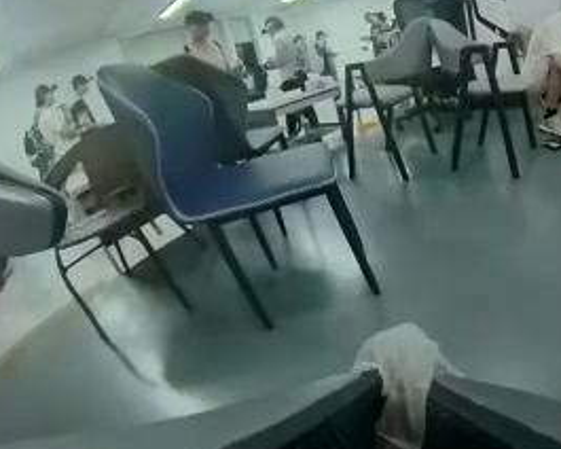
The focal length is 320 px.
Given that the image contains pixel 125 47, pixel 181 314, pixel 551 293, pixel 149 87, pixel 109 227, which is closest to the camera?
pixel 551 293

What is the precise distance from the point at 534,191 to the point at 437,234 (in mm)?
553

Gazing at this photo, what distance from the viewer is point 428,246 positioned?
3.580 ft

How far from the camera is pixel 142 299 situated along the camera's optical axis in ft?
4.849

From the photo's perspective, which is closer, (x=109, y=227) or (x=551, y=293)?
(x=551, y=293)

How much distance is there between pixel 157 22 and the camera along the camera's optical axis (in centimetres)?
531.7

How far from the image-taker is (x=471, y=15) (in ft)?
7.009

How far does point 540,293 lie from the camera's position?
2.322 ft

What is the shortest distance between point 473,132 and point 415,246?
57.57 inches

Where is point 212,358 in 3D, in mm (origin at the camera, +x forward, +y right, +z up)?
(1021, -228, -420)

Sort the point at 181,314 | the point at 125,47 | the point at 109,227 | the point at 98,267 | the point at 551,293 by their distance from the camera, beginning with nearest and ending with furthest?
1. the point at 551,293
2. the point at 109,227
3. the point at 181,314
4. the point at 98,267
5. the point at 125,47

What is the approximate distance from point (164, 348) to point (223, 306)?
0.259 m

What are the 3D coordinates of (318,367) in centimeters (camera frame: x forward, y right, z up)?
(84.5, 8.8, -39.1)

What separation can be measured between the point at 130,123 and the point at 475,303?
0.995m

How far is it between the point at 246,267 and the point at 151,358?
0.518 meters

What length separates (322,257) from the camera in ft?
4.206

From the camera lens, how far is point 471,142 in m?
1.817

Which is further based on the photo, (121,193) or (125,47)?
(125,47)

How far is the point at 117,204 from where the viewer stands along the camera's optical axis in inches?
52.67

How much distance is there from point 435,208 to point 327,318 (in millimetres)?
723

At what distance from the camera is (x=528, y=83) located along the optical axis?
112.1cm

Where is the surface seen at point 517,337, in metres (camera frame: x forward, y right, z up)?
(0.642, 0.584, -0.308)

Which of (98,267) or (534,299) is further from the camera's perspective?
(98,267)
